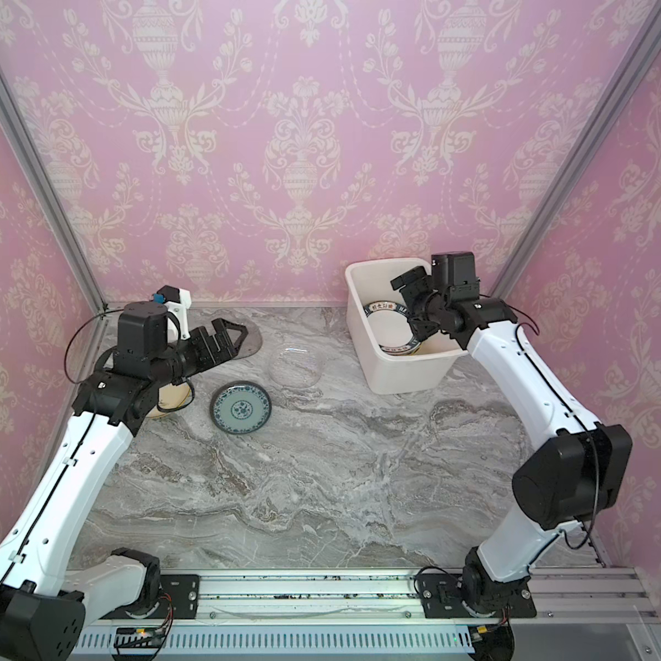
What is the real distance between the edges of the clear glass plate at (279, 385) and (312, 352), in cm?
13.2
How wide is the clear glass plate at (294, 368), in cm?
12.9
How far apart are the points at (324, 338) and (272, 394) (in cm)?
24.2
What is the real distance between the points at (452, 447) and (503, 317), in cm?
46.3
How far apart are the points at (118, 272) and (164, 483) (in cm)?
62.3
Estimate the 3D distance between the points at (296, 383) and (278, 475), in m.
0.248
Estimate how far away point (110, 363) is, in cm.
110.4
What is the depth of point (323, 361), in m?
1.103
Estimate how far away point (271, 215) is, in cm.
103.9
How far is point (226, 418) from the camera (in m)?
0.991
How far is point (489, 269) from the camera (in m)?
1.180
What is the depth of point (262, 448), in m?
0.948
